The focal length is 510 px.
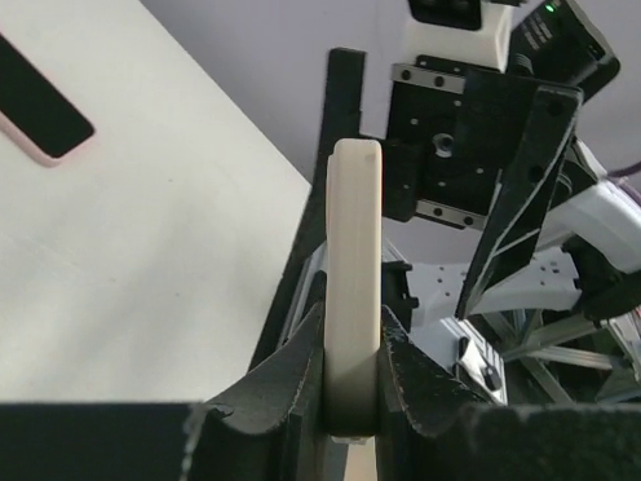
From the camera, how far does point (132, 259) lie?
1.647ft

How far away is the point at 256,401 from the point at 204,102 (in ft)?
2.225

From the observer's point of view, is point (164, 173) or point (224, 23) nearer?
point (164, 173)

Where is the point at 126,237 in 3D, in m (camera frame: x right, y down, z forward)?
(-0.189, -0.003, 0.508)

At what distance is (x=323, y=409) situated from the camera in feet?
0.357

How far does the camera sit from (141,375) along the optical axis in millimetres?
454

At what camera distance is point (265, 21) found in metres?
0.734

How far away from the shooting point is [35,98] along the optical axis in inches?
19.28

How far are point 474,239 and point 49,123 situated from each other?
682mm

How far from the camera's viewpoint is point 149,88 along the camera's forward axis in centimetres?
63.1

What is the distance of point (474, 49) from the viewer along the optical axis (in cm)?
27.6

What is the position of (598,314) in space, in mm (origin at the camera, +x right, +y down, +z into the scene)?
(311, 83, 540)

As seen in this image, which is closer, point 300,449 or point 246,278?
point 300,449

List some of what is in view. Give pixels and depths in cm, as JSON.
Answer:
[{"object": "pink case", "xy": [12, 98], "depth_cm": 47.1}]

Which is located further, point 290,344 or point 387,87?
point 387,87

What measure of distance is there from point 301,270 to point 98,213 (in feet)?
0.889

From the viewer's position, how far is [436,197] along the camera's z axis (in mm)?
322

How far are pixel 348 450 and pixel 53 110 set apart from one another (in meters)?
0.482
